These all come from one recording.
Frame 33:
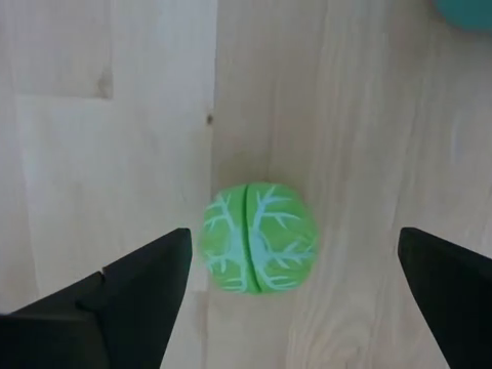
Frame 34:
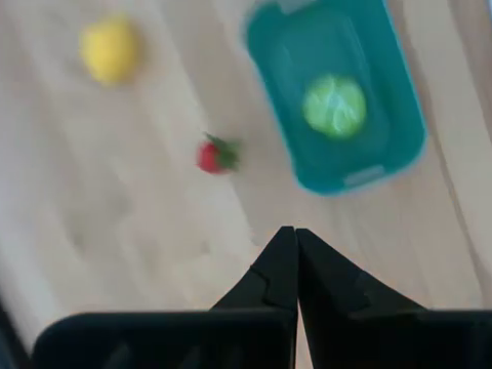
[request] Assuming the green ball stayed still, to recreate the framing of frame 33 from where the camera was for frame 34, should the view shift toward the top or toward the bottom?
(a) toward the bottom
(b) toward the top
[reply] (b) toward the top
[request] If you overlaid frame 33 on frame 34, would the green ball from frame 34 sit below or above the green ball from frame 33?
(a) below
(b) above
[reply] (b) above
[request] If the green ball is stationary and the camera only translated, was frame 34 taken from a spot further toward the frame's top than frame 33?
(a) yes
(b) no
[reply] (b) no
